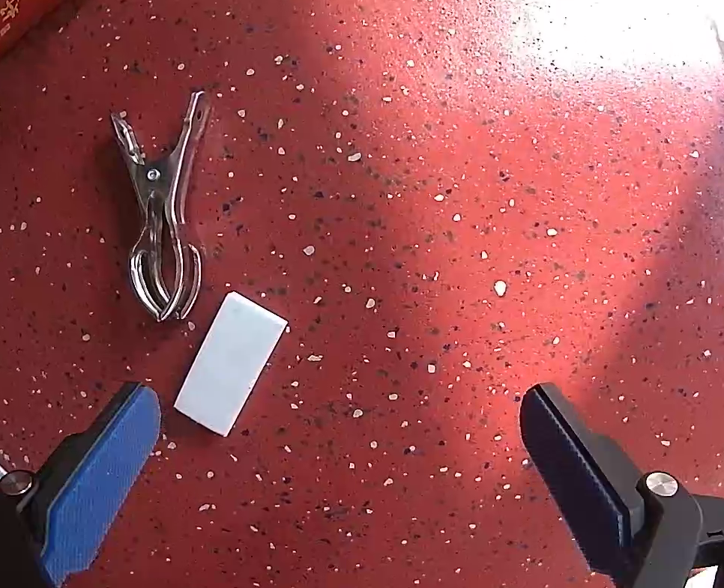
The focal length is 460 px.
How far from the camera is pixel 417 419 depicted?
19.3 centimetres

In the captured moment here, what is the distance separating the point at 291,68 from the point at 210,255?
0.284 feet

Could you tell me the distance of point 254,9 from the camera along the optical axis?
17.3 centimetres

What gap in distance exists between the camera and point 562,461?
9.0cm

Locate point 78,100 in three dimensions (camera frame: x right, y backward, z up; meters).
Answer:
(-0.134, -0.174, 0.089)

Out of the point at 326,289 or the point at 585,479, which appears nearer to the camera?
the point at 585,479

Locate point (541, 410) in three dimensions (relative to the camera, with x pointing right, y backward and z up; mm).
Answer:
(43, -103, -28)

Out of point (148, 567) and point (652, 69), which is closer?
point (652, 69)

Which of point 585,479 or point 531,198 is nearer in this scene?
point 585,479

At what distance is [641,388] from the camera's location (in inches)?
7.54

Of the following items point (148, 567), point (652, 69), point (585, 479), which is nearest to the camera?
point (585, 479)

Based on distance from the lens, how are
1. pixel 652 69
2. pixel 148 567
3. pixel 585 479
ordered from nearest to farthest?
pixel 585 479, pixel 652 69, pixel 148 567

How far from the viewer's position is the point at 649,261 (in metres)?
0.186

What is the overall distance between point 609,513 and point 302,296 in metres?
0.144

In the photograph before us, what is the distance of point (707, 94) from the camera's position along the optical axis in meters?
0.174

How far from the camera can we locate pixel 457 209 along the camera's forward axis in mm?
184

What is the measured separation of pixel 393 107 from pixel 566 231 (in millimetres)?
91

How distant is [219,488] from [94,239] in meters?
0.128

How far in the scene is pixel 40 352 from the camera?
18.7 centimetres

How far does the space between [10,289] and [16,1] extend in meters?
0.159

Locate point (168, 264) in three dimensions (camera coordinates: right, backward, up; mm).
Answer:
(-81, -181, 11)

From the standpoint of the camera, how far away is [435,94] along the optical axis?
178mm

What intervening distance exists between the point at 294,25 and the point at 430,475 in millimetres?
207
